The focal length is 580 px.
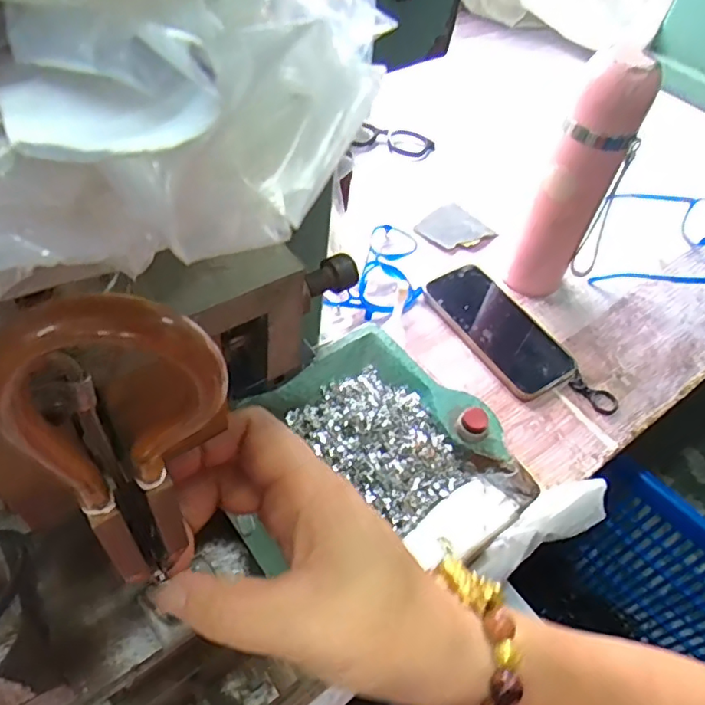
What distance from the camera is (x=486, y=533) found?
380 millimetres

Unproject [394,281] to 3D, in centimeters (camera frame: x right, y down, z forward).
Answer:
(4.3, -7.3, 59.3)

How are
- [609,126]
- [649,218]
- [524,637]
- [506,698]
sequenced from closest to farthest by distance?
[506,698] < [524,637] < [609,126] < [649,218]

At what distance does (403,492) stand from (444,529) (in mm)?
37

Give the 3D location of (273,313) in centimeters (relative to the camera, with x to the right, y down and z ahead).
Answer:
(-2.2, -1.1, 16.4)

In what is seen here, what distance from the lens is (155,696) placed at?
0.263 m

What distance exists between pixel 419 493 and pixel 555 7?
3.150ft

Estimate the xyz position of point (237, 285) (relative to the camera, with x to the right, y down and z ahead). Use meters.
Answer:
(-0.030, -0.018, 0.152)

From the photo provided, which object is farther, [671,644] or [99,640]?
[671,644]

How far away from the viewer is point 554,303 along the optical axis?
616 millimetres

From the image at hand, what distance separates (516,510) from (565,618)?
2.478 ft

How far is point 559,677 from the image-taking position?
23.1 centimetres

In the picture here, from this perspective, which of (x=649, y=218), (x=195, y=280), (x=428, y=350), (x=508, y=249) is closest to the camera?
(x=195, y=280)

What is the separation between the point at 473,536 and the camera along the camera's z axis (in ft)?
1.236

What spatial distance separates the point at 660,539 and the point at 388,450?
0.746 meters

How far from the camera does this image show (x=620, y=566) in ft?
3.566

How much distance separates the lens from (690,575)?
36.44 inches

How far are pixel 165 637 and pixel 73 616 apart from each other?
37 millimetres

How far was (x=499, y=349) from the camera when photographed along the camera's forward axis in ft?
1.845

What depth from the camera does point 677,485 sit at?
4.726 feet

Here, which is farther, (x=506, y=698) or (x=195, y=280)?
(x=506, y=698)

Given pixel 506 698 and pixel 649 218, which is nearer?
pixel 506 698
